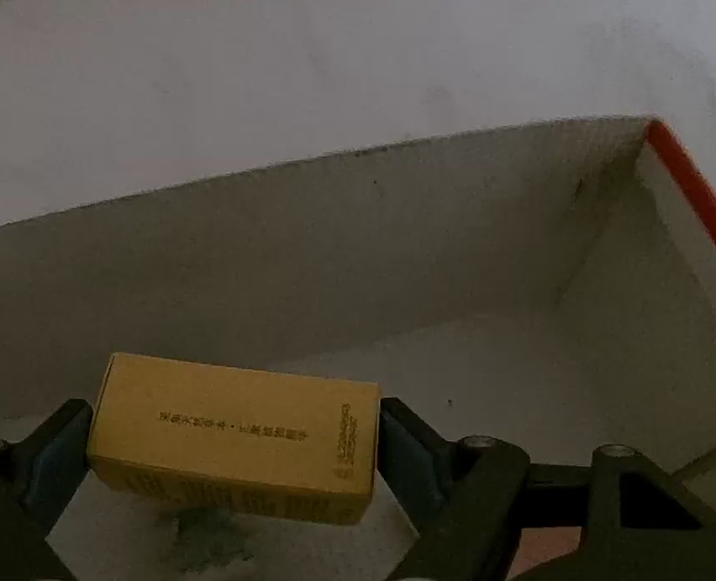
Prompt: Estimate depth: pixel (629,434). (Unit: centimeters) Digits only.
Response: 23.7

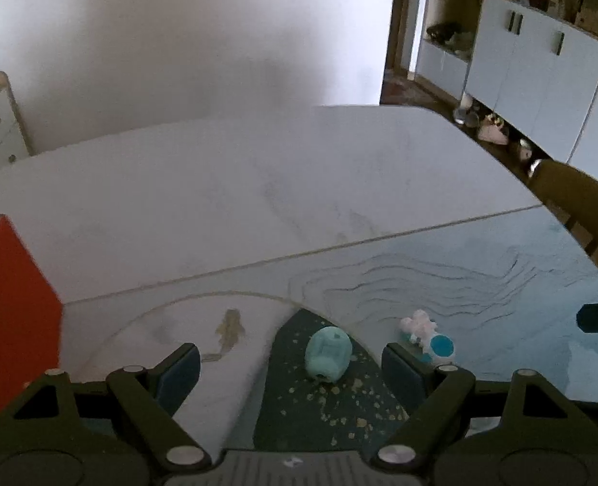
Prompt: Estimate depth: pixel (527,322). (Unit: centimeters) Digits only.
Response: 26.8

